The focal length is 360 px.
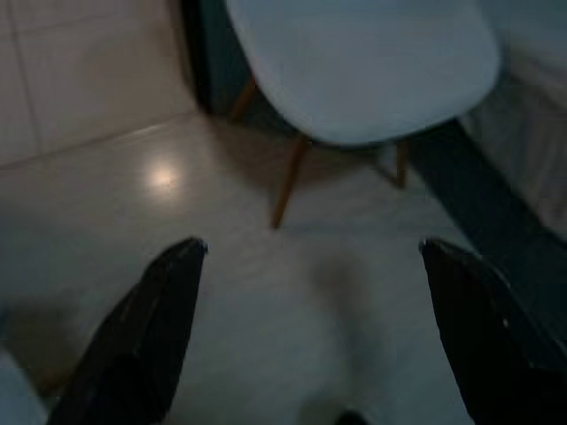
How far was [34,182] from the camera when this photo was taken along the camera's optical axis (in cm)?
88.7

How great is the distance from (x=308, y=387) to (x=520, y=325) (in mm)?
803

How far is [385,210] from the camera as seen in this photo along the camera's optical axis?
93.5 cm

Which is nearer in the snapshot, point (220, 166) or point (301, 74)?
point (301, 74)

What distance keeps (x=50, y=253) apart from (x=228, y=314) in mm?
436

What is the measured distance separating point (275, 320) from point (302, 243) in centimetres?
19.4

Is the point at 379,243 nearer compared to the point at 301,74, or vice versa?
the point at 301,74

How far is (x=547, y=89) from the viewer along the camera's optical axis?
606 millimetres

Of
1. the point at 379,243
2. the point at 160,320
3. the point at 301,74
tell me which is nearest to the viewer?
the point at 160,320

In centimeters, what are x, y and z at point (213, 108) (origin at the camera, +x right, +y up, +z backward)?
(-20.5, 28.7, -101.4)

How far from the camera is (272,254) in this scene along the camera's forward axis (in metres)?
0.867

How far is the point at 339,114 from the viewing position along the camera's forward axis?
1.761 feet

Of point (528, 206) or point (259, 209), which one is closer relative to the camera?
point (528, 206)

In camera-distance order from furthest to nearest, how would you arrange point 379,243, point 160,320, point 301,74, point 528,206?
1. point 379,243
2. point 528,206
3. point 301,74
4. point 160,320

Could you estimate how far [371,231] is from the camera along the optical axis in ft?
2.966

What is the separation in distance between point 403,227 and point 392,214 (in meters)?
0.045

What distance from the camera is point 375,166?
3.280 feet

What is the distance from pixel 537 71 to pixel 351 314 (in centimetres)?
59.1

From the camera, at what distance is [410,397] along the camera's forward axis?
762 millimetres

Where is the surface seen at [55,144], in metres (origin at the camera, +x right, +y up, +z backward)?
(-0.599, 0.171, -0.936)

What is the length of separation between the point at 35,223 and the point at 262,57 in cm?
68.4

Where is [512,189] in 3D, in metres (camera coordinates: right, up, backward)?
(0.459, 0.042, -0.731)

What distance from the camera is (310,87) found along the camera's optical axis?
549 mm
